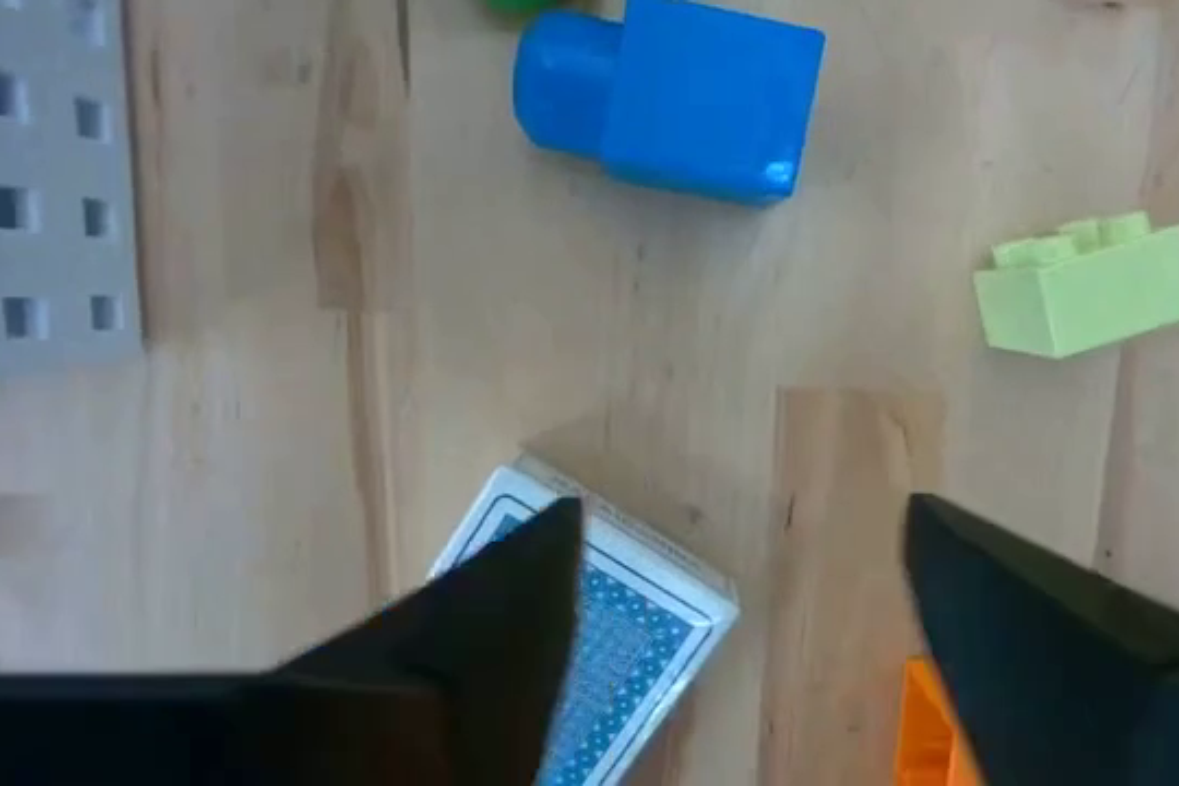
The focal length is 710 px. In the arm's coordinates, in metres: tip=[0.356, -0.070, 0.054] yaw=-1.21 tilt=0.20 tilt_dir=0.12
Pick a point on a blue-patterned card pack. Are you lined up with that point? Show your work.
Blue-patterned card pack: at (625, 634)
Going straight down, the gripper lands at: (713, 436)
Gap right in the picture ≈ -0.022 m
Gap up in the picture ≈ -0.039 m
Picture right, in the arm's axes = (cos(yaw), sin(yaw)) = (cos(-1.21), sin(-1.21)) = (0.353, -0.936)
Picture up, in the arm's axes = (-sin(yaw), cos(yaw)) = (0.936, 0.353)
Move = gap right * picture right + gap up * picture up = -0.022 * (0.353, -0.936) + (-0.039) * (0.936, 0.353) = (-0.044, 0.007) m
Target = tip + move = (0.356, -0.070) + (-0.044, 0.007) = (0.312, -0.063) m
Distance to move = sqrt((-0.044)^2 + 0.007^2) = 0.045 m
Lined up (within 0.02 m)? 0.045 >= 0.02, so no
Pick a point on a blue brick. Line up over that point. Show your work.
Blue brick: at (675, 99)
Going straight down, the gripper lands at: (713, 436)
Gap right in the picture ≈ -0.010 m
Gap up in the picture ≈ 0.072 m
Picture right, in the arm's axes = (cos(yaw), sin(yaw)) = (cos(-1.21), sin(-1.21)) = (0.353, -0.936)
Picture up, in the arm's axes = (-sin(yaw), cos(yaw)) = (0.936, 0.353)
Move = gap right * picture right + gap up * picture up = -0.010 * (0.353, -0.936) + 0.072 * (0.936, 0.353) = (0.064, 0.035) m
Target = tip + move = (0.356, -0.070) + (0.064, 0.035) = (0.420, -0.035) m
Distance to move = sqrt(0.064^2 + 0.035^2) = 0.073 m
Lined up to begin with (within 0.02 m)? 0.073 >= 0.02, so no
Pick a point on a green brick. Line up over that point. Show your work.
Green brick: at (1088, 284)
Going straight down, the gripper lands at: (713, 436)
Gap right in the picture ≈ 0.073 m
Gap up in the picture ≈ 0.038 m
Picture right, in the arm's axes = (cos(yaw), sin(yaw)) = (cos(-1.21), sin(-1.21)) = (0.353, -0.936)
Picture up, in the arm's axes = (-sin(yaw), cos(yaw)) = (0.936, 0.353)
Move = gap right * picture right + gap up * picture up = 0.073 * (0.353, -0.936) + 0.038 * (0.936, 0.353) = (0.061, -0.055) m
Target = tip + move = (0.356, -0.070) + (0.061, -0.055) = (0.417, -0.125) m
Distance to move = sqrt(0.061^2 + (-0.055)^2) = 0.082 m
Lined up to begin with (within 0.02 m)? 0.082 >= 0.02, so no
